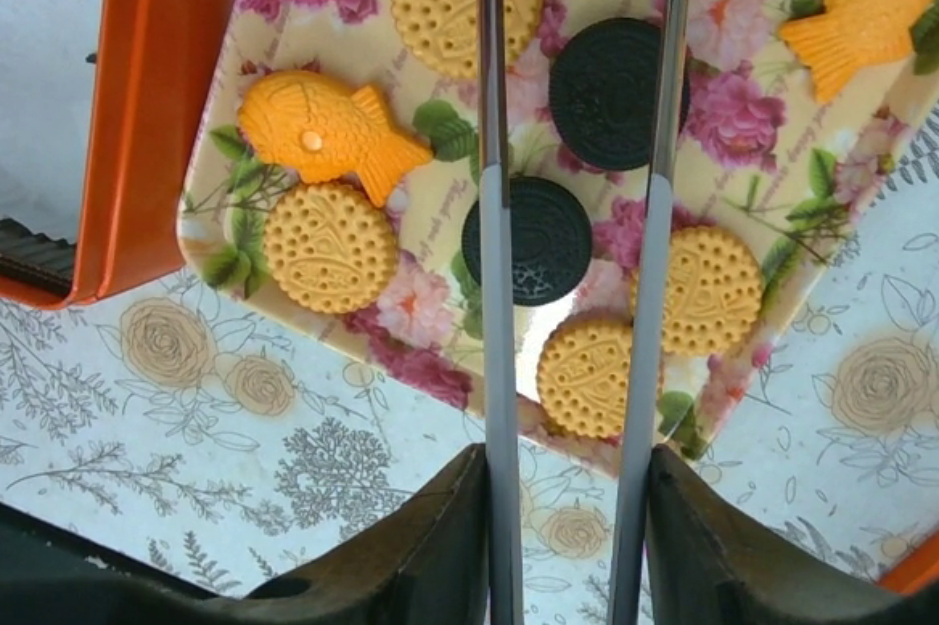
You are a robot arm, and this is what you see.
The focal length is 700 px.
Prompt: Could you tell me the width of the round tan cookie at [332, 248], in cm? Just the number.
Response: 4.9

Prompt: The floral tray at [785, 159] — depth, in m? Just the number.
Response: 0.242

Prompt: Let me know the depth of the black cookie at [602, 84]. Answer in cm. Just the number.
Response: 22.2

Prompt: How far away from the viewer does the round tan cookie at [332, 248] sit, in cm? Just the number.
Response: 25.0

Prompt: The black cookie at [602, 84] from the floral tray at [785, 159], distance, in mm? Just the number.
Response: 70

